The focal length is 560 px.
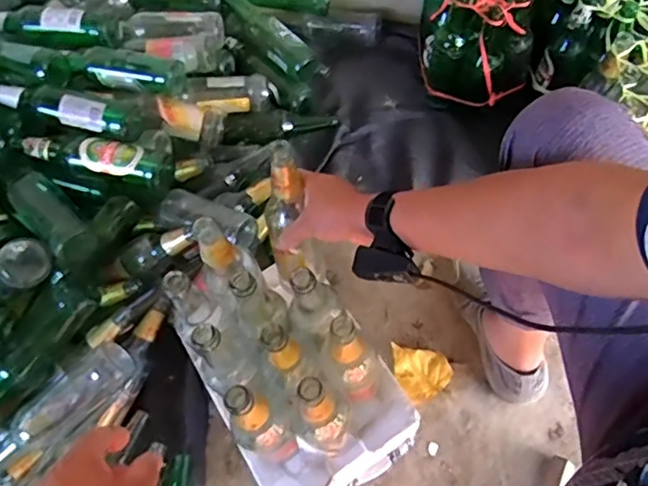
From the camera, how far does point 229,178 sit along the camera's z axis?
108.9 cm

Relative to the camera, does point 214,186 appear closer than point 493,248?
No

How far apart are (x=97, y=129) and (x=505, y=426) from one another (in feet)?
2.760

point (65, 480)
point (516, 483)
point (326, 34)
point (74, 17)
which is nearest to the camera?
point (65, 480)

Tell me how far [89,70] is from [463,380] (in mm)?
865

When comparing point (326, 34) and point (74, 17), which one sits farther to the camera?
point (326, 34)

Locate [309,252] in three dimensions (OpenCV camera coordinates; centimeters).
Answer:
(-2.1, 1.3, 85.2)

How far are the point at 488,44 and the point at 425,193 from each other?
62.2 centimetres

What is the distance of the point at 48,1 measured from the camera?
1.199 metres

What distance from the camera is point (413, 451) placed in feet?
3.009

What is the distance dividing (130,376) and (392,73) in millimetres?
861

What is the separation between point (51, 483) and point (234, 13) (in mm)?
1066

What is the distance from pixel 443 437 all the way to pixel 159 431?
0.464 metres

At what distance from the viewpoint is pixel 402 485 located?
899 mm

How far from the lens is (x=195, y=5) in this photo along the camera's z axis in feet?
4.078

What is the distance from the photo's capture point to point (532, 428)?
92.3 cm

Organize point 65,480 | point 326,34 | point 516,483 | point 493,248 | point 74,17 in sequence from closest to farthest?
point 65,480, point 493,248, point 516,483, point 74,17, point 326,34

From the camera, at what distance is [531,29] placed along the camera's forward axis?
106.3cm

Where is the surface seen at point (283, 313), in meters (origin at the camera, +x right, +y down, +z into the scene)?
(-0.049, 0.086, 0.701)

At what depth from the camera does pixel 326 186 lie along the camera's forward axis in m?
0.698

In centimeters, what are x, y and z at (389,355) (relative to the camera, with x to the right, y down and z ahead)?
(11.6, 19.6, 98.6)

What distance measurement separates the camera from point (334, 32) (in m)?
1.303
